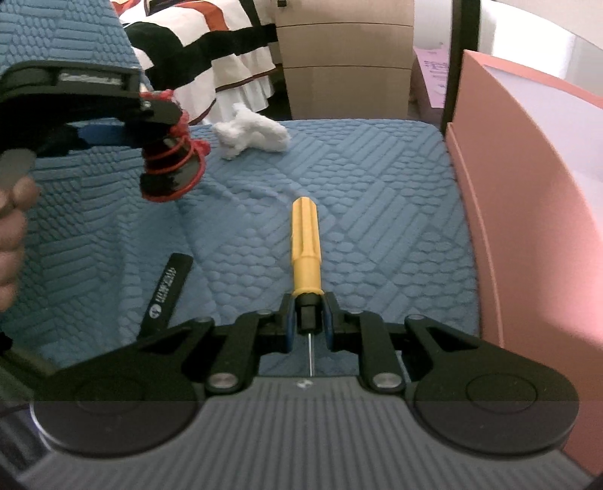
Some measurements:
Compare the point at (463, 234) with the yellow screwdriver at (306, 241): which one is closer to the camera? The yellow screwdriver at (306, 241).
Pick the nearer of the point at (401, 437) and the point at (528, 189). The point at (401, 437).
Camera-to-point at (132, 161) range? 30.0 centimeters.
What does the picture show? A gripper holds a yellow-handled screwdriver over a blue quilted surface, with a pink object on the right and a hand at the left edge.
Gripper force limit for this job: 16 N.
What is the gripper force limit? 16 N
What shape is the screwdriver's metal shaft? Thin and straight
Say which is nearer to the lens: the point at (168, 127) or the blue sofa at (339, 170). The point at (168, 127).
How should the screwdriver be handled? Grip it firmly by the handle and keep the metal tip pointed away from people.
